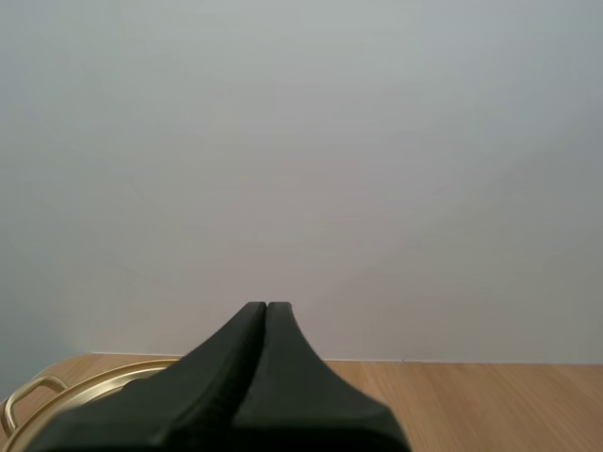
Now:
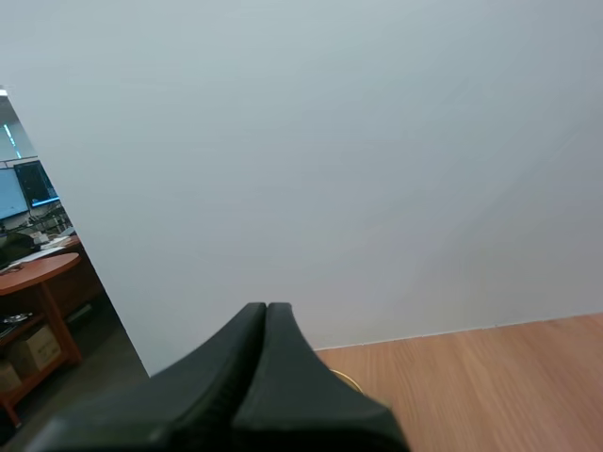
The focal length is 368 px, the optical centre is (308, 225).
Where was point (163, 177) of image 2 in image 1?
[80, 115]
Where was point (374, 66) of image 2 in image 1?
[337, 58]
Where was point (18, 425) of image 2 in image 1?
out of view
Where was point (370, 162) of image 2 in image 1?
[312, 156]
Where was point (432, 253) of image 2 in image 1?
[355, 269]
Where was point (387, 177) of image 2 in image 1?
[326, 176]
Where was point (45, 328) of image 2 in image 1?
out of view
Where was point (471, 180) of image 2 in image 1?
[407, 200]
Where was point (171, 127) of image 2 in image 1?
[105, 61]
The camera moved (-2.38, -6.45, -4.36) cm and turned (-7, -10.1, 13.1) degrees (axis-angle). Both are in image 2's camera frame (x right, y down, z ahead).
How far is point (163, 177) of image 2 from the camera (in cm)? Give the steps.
Match in image 1: (80, 115)
Lens distortion: small
Corrected for the turn = (80, 115) rotated by (7, 10.1, -13.1) degrees = (133, 122)
Parallax in y = 122 - 177 = -55 px
Pixels from centre = 122 - 225 = -103 px
Depth = (focal length · move down - pixels from centre · move ahead) / parallax = (368 · (-6.45) - (-103) · (-4.36)) / (-55) = (-2373.6 - 449.08) / (-55) = -2822.68 / (-55) = 51.3 cm
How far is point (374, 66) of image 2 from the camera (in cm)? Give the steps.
Match in image 1: (337, 58)
Lens distortion: small
Corrected for the turn = (337, 58) rotated by (7, 10.1, -13.1) degrees = (359, -14)
Parallax in y = -14 - 66 = -80 px
Pixels from centre = -14 - 225 = -239 px
Depth = (focal length · move down - pixels from centre · move ahead) / parallax = (368 · (-6.45) - (-239) · (-4.36)) / (-80) = (-2373.6 - 1042.04) / (-80) = -3415.64 / (-80) = 42.7 cm
